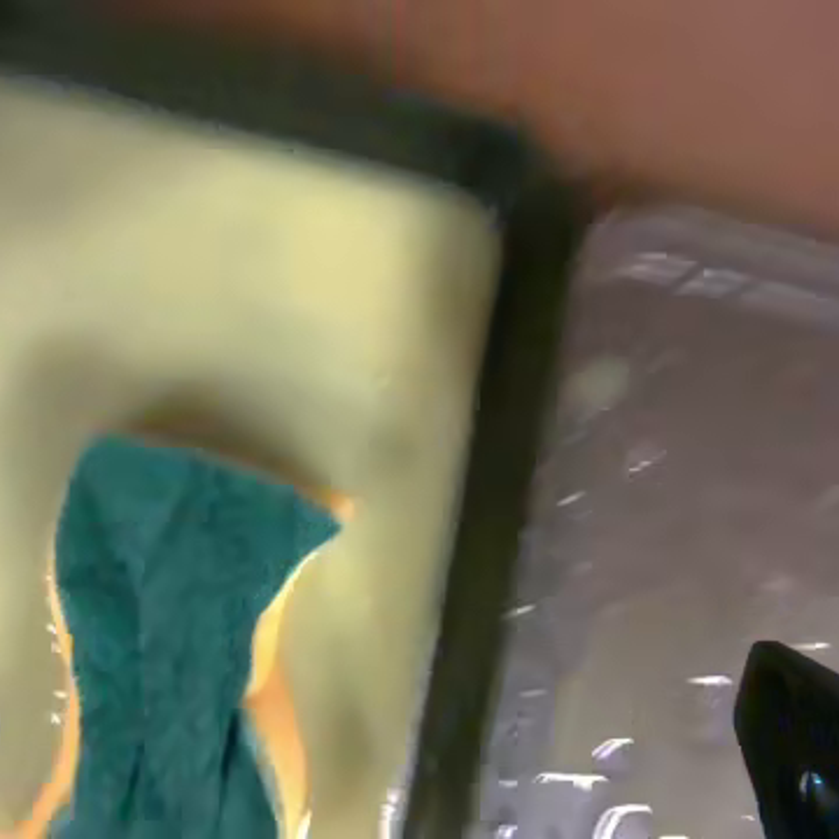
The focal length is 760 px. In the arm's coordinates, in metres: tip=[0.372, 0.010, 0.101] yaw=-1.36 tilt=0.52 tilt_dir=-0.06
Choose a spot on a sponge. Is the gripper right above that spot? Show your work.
Sponge: at (171, 630)
Where the gripper would land: (309, 575)
Offset right in the picture ≈ -0.032 m
Offset up in the picture ≈ -0.012 m
Picture right, in the arm's axes = (cos(yaw), sin(yaw)) = (cos(-1.36), sin(-1.36)) = (0.209, -0.978)
Picture up, in the arm's axes = (-sin(yaw), cos(yaw)) = (0.978, 0.209)
Move = offset right × picture right + offset up × picture up = -0.032 × (0.209, -0.978) + (-0.012) × (0.978, 0.209) = (-0.018, 0.029) m
Target = tip + move = (0.372, 0.010) + (-0.018, 0.029) = (0.354, 0.039) m
Length of the move = √((-0.018)² + 0.029²) = 0.034 m
Lined up (within 0.02 m)? 0.034 ≥ 0.02, so no
